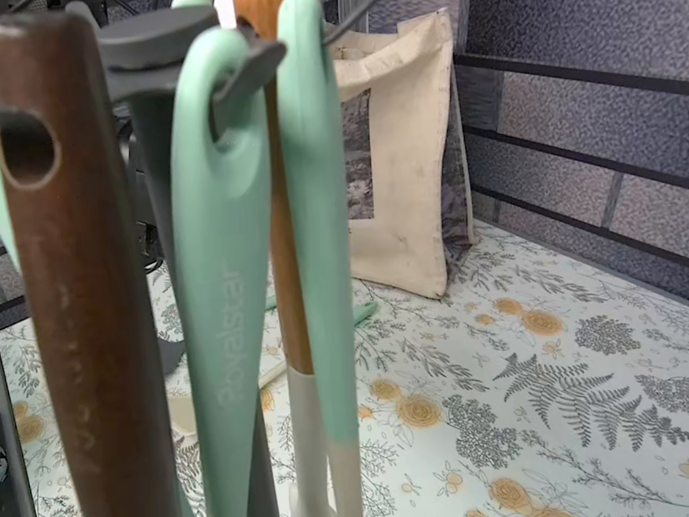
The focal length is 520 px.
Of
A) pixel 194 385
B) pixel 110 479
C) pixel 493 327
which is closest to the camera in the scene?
pixel 110 479

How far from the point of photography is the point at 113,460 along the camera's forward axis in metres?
0.09

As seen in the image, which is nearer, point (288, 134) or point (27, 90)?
point (27, 90)

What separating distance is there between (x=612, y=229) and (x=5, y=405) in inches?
31.26

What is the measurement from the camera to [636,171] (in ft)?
2.38

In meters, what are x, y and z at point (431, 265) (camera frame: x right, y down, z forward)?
(0.098, 0.009, 0.705)

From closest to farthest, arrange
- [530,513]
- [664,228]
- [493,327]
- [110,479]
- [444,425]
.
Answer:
[110,479] < [530,513] < [444,425] < [493,327] < [664,228]

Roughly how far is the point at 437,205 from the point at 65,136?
628 millimetres

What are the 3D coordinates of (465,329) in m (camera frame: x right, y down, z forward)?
(0.129, 0.078, 0.660)

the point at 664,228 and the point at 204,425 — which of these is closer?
the point at 204,425

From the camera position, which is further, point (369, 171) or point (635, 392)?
point (369, 171)

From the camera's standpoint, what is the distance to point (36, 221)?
69 mm

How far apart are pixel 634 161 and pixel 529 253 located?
147 mm

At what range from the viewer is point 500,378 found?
0.60 metres

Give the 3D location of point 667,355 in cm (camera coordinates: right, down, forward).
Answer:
(30.9, 9.4, 62.6)

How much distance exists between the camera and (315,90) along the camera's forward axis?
10.6 centimetres

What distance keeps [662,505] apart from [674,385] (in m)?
0.14

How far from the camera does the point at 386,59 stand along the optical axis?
0.62 metres

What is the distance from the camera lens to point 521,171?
837mm

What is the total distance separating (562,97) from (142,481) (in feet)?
2.50

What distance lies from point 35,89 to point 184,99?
2.5 cm

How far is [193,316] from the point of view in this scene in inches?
3.94

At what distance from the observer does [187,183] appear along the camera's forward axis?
0.09 meters
